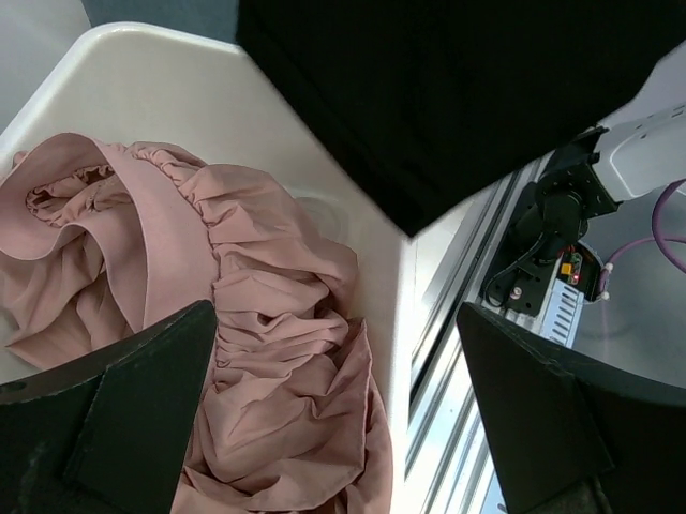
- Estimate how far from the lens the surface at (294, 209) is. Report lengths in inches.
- It's about 11.9 inches away.
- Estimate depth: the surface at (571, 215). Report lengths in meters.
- The depth is 0.421 meters.
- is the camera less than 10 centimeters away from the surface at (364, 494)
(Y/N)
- N
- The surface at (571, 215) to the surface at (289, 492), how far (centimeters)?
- About 37.2 centimeters apart.
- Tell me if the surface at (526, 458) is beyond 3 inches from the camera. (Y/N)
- Y
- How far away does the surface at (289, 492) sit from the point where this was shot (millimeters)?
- 206 millimeters, roughly.
